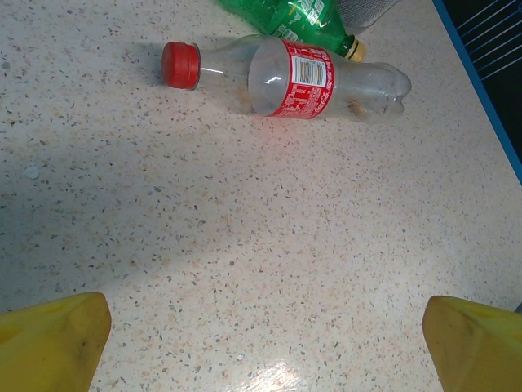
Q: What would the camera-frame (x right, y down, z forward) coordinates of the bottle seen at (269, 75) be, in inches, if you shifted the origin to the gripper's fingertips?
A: (0.2, -4.8, 5.6)
